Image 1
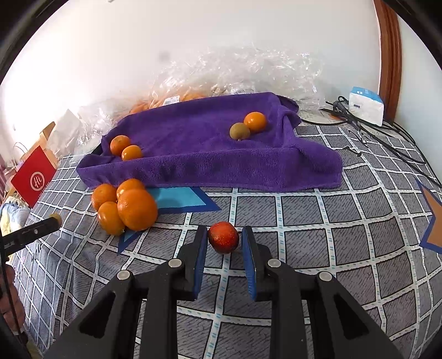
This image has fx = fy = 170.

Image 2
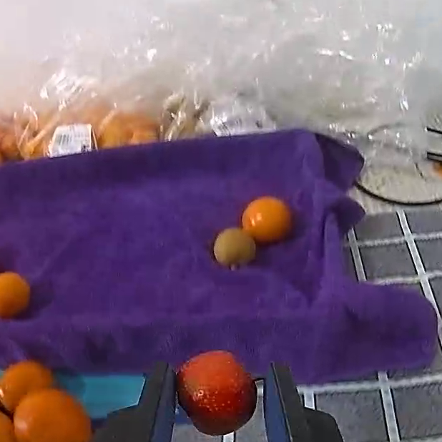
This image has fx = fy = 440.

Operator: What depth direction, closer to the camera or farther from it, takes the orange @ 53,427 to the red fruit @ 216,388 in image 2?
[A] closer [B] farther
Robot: [A] closer
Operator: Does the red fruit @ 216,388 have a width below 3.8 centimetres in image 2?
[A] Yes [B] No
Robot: [A] Yes
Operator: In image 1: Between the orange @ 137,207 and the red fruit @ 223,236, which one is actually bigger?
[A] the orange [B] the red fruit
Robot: [A] the orange
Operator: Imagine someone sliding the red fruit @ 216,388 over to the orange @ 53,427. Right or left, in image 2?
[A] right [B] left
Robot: [B] left
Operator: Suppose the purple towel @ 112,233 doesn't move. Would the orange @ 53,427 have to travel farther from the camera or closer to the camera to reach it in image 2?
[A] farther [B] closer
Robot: [A] farther
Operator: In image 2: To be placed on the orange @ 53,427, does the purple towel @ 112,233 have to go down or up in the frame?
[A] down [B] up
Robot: [A] down
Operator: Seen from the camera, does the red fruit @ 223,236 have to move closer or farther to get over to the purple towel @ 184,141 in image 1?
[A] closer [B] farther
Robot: [B] farther
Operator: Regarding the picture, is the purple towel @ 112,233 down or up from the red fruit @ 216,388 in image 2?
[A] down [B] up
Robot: [B] up
